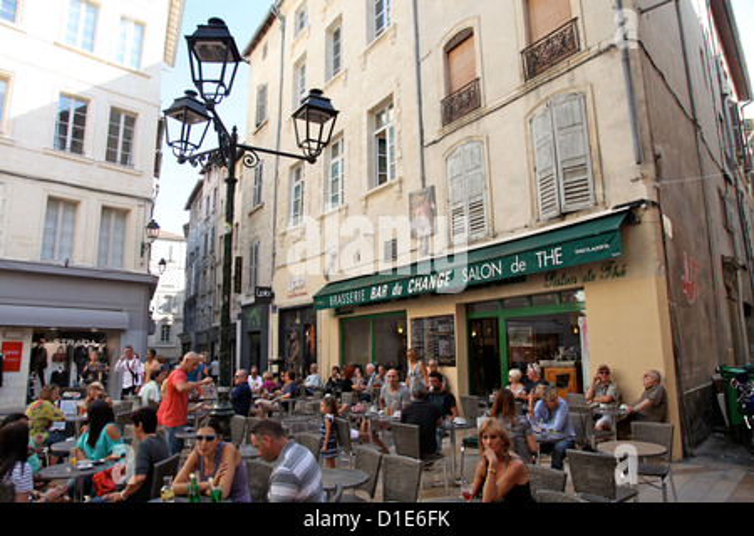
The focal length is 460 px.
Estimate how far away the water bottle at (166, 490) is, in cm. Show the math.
Edge pixels: (167, 476), (167, 502)
Physical size ≈ 17.3 cm
Apparent size = 502 − 476 = 26 px
Distance = focal length × physical size / apparent size = 460 × 17.3 / 26 = 306.1 cm
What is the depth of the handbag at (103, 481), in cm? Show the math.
Edge pixels: (113, 467), (95, 496)
Physical size ≈ 30.1 cm
Apparent size = √((113 − 95)² + (496 − 467)²) = 34 px
Distance = focal length × physical size / apparent size = 460 × 30.1 / 34 = 407.2 cm
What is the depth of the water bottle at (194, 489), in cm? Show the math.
Edge pixels: (195, 472), (193, 502)
Physical size ≈ 20.2 cm
Apparent size = √((195 − 193)² + (502 − 472)²) = 30 px
Distance = focal length × physical size / apparent size = 460 × 20.2 / 30 = 309.7 cm
